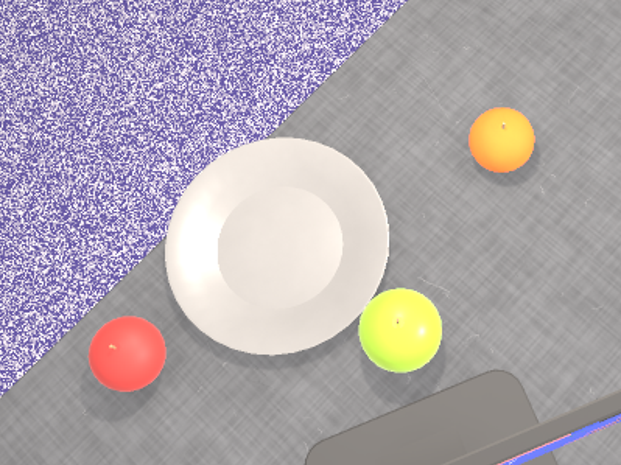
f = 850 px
Q: The point at (175, 162) vs the point at (354, 220): how much deeper into the scene is the first? Tell me briefly.
A: The point at (175, 162) sits 79.8 centimeters further back.
Q: The point at (33, 78) vs the point at (358, 425): how much deeper into the scene is the first? Tell me briefly.
A: The point at (33, 78) sits 96.5 centimeters further back.
Q: The point at (290, 87) vs the plate at (277, 246): how much deeper into the scene is the first? Tell me briefly.
A: The point at (290, 87) sits 79.8 centimeters further back.
